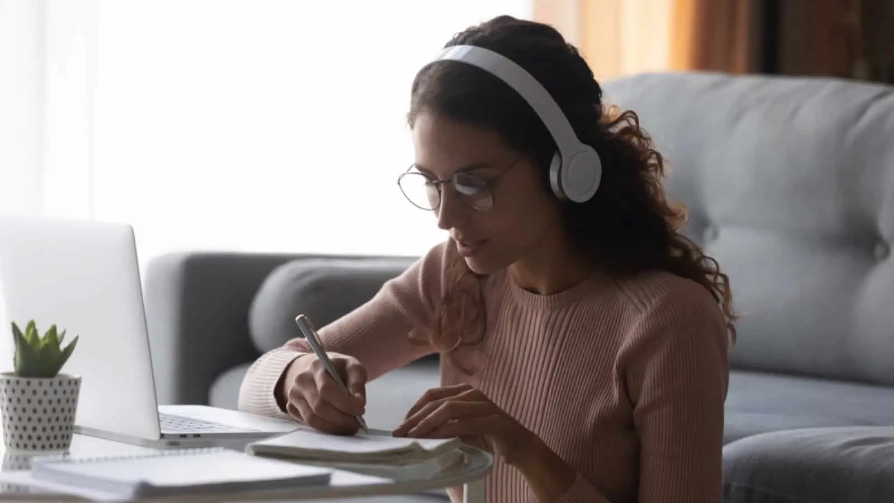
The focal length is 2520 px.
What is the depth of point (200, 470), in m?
2.356
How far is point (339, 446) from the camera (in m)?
2.492
